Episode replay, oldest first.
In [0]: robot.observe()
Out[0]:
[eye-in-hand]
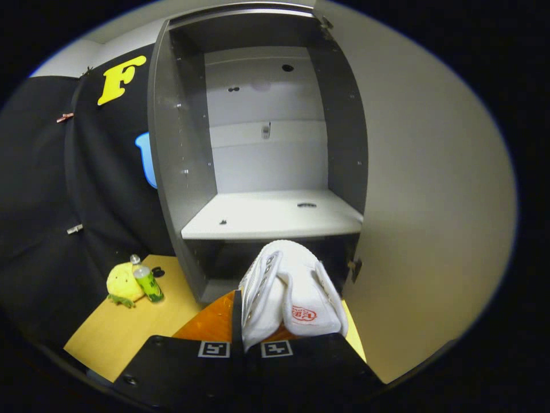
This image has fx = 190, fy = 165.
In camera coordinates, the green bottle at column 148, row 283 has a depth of 39.3 centimetres.
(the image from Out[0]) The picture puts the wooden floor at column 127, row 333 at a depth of 27.7 centimetres.
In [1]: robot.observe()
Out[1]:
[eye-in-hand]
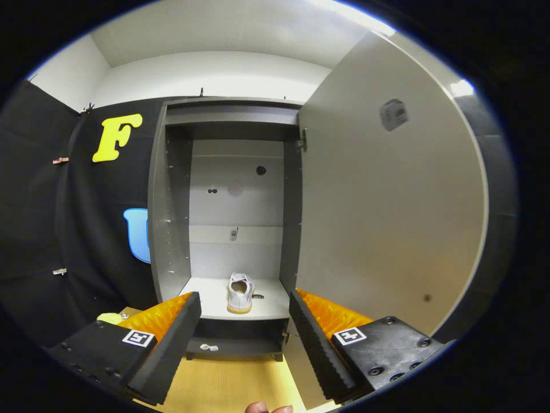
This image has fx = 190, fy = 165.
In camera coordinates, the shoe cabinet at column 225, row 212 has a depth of 65.6 centimetres.
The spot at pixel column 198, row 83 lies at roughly 79.0 centimetres from the camera.
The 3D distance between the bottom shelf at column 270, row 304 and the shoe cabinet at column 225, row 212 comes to 39.3 centimetres.
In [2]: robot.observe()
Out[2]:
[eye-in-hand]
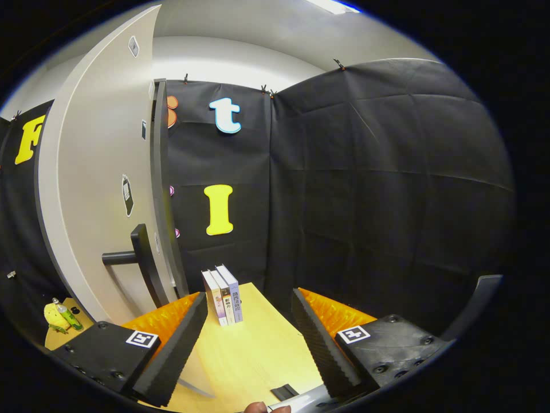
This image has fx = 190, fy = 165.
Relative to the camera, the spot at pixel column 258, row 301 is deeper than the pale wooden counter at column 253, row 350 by 29.7 centimetres.
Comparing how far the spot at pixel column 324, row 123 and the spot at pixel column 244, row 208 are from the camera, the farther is the spot at pixel column 244, row 208.
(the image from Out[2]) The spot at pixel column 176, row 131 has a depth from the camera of 78.9 centimetres.
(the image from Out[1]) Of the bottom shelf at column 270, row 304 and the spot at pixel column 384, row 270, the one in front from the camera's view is the spot at pixel column 384, row 270.
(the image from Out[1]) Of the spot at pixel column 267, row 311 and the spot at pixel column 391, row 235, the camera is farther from the spot at pixel column 267, row 311.
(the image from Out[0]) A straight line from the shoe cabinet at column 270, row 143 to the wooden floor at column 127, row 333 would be 76.5 centimetres long.
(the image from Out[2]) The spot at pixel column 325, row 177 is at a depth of 88.6 centimetres.
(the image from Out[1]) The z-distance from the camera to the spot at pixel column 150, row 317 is 8.2 centimetres.
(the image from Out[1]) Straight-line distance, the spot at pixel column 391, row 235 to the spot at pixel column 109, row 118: 116.8 centimetres.
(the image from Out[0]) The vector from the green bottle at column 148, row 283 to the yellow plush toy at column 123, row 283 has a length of 10.2 centimetres.
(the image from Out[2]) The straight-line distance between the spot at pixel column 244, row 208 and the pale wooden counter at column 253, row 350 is 84.7 centimetres.
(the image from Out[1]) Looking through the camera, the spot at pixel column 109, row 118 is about 56.8 centimetres away.
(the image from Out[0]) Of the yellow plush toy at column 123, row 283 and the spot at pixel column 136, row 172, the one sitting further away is the spot at pixel column 136, row 172.
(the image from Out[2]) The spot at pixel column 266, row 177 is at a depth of 114.0 centimetres.
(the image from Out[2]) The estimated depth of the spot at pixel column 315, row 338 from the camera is 8.0 centimetres.
